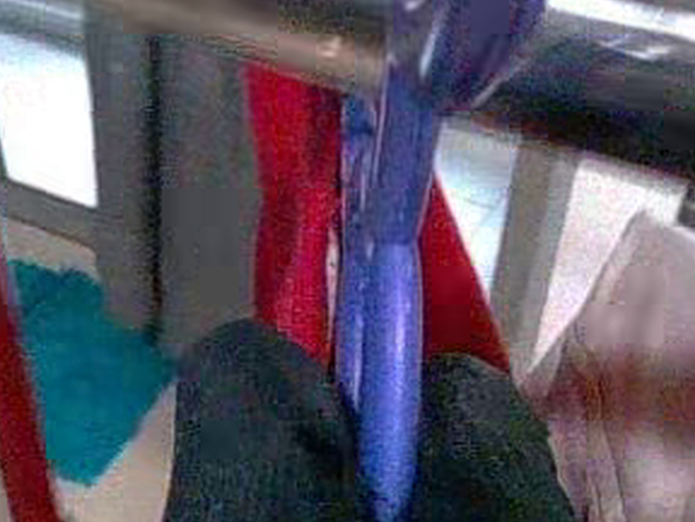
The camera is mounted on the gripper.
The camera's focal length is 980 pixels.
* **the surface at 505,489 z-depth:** 0.070 m.
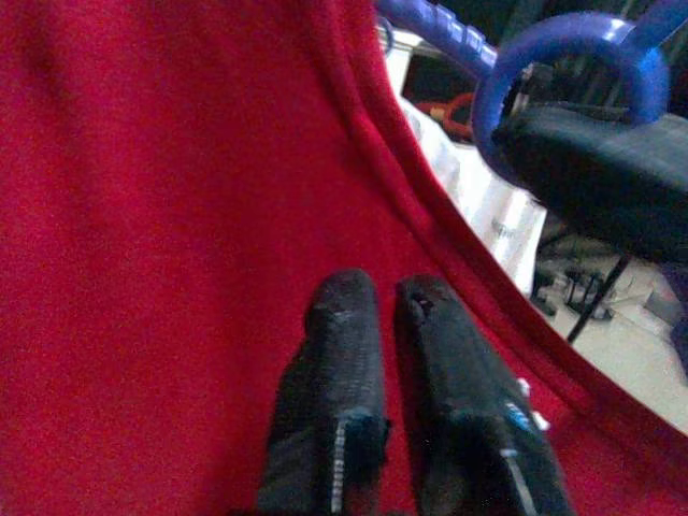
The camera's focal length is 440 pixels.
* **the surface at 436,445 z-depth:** 0.060 m.
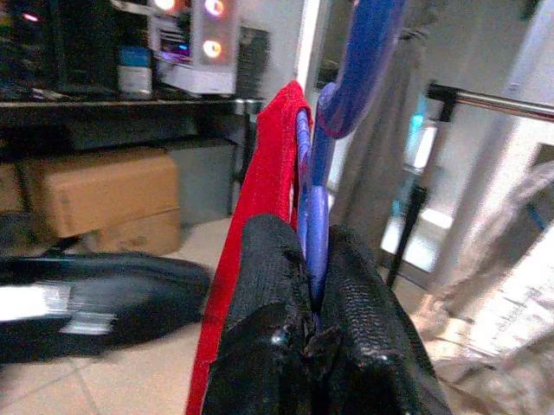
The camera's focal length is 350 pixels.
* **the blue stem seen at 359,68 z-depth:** 0.060 m.
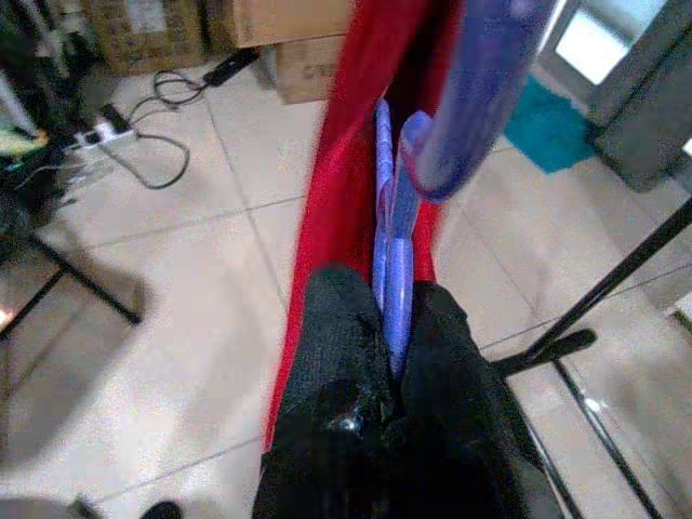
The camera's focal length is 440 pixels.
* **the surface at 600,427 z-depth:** 0.860 m.
